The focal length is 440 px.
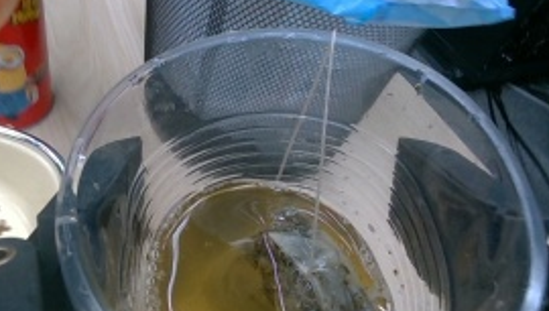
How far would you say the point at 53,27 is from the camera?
1.334ft

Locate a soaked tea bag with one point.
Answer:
(322, 287)

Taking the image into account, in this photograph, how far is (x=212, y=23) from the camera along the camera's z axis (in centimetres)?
24.9

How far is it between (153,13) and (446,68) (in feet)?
5.40

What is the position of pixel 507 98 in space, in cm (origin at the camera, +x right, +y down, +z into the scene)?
(89.5, -22.3, 179.9)

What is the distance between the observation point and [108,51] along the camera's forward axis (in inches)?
16.03

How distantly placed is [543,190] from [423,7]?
4.953ft

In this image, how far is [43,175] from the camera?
0.17 metres

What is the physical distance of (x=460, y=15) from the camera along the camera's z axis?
9.04 inches

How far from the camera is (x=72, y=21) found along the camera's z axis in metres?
0.42

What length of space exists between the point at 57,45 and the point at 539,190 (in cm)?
152.2

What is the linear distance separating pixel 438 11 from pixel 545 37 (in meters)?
1.90

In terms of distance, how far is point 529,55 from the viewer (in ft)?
5.97

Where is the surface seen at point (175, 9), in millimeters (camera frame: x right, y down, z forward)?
(-61, -90, 265)

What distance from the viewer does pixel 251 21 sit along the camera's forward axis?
0.788ft
